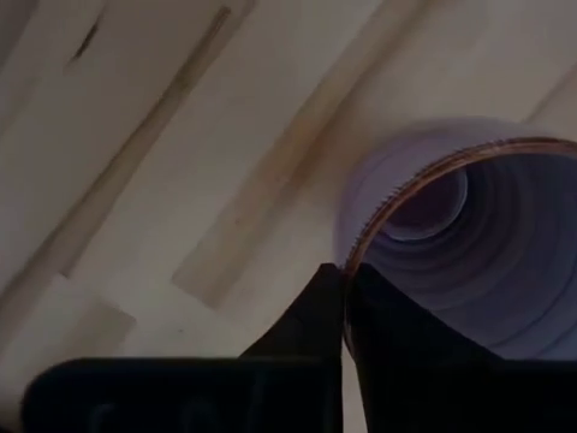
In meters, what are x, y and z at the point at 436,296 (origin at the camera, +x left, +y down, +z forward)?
(-0.061, 0.033, 0.156)

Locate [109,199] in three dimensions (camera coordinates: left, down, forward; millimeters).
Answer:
(87, -8, 196)

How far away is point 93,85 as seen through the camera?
18.1 centimetres

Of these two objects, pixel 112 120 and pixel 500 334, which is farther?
pixel 112 120

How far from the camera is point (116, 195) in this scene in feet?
0.641

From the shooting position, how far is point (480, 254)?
16.3 centimetres

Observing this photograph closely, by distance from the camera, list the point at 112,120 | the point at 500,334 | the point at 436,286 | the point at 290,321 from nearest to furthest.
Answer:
1. the point at 290,321
2. the point at 500,334
3. the point at 436,286
4. the point at 112,120

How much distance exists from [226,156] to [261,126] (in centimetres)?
2.2

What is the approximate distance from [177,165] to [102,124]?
0.038m

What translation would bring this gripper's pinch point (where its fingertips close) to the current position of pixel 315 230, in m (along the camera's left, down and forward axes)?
(0.003, -0.013, 0.094)

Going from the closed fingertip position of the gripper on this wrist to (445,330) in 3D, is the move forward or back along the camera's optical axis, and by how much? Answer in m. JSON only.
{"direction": "back", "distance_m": 0.042}

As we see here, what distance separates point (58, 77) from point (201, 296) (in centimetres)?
12.3

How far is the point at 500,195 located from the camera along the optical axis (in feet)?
0.532

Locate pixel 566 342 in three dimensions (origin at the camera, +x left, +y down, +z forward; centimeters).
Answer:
(-8.6, 3.9, 11.4)

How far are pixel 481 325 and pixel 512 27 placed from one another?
0.459 ft

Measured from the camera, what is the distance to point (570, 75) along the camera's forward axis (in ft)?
0.598

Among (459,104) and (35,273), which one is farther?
(35,273)

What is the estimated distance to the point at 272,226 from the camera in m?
0.201

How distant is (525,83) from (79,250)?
23.8cm

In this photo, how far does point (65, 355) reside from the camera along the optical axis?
22.0 centimetres

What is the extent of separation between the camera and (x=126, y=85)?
18.1 centimetres

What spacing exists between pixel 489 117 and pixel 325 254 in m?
0.108

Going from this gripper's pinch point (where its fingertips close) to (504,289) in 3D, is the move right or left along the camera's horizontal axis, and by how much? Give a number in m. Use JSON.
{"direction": "right", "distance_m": 0.064}

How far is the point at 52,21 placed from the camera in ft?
0.569

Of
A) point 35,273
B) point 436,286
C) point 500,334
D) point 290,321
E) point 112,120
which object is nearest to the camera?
point 290,321

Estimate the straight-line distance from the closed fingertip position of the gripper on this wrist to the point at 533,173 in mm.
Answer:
86

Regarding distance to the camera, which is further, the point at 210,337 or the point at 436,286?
the point at 210,337
